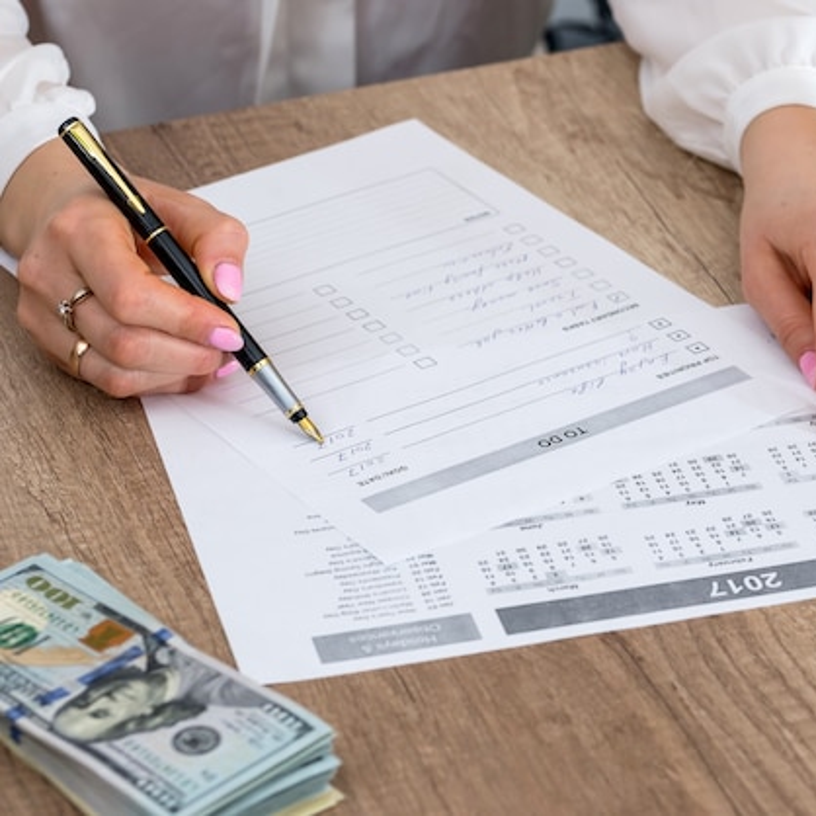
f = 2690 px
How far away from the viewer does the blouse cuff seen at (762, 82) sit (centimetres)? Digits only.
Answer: 93.7
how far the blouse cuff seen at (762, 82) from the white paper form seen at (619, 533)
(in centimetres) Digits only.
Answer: 25.3
